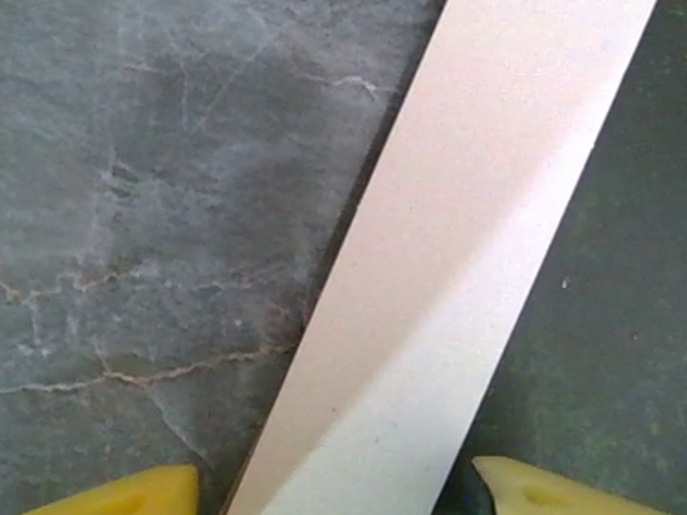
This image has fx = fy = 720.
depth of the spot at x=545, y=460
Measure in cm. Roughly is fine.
About 10 cm
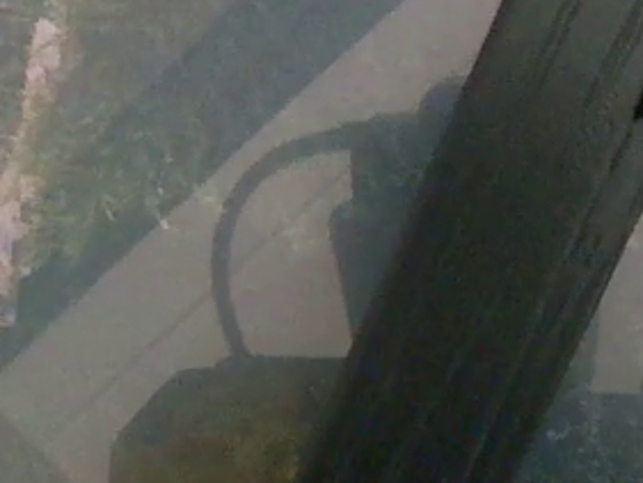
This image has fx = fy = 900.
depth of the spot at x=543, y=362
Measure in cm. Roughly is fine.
About 8 cm
